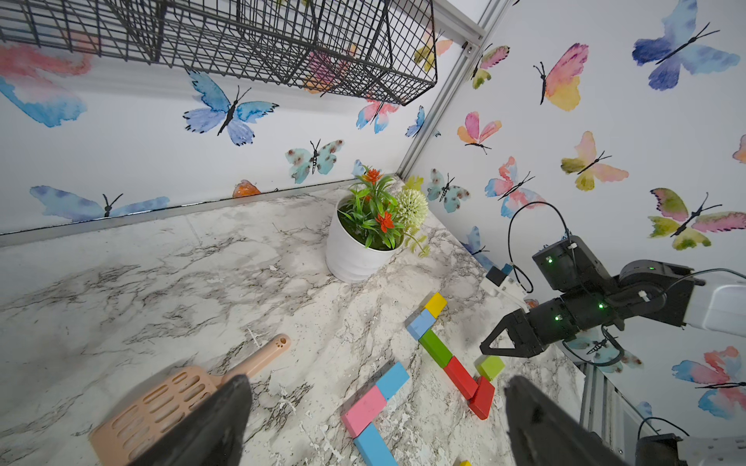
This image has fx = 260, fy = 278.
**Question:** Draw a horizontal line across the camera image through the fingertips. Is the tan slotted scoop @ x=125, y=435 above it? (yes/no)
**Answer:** no

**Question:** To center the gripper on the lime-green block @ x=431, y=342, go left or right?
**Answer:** right

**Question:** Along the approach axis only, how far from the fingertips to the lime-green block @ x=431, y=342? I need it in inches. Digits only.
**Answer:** 11.0

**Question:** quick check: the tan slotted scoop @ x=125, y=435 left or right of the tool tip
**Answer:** left

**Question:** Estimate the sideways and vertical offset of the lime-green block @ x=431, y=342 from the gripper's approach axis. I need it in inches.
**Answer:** 3.9 right and 11.1 down

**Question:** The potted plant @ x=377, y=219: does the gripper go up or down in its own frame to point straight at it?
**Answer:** down

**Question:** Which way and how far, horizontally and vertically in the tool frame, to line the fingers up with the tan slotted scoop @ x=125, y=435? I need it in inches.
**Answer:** 9.2 left and 6.9 down

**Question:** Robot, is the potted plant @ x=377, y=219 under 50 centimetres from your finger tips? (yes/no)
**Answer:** yes

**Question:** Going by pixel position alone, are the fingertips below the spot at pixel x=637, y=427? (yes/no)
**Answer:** no

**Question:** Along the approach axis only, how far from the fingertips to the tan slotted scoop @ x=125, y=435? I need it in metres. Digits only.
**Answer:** 0.076

